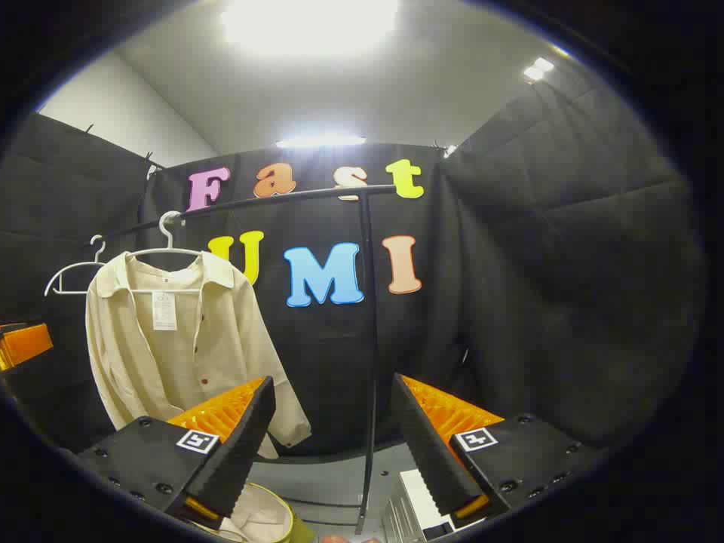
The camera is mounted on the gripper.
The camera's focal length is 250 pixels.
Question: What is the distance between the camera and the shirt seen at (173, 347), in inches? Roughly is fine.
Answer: ~15 inches

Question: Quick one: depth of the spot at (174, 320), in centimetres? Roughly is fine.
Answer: ~39 centimetres

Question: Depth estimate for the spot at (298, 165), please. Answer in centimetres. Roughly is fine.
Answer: ~121 centimetres

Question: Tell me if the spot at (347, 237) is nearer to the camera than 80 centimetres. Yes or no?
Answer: no

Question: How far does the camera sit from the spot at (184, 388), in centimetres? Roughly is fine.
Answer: ~37 centimetres

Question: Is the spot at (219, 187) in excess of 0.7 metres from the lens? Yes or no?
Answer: yes

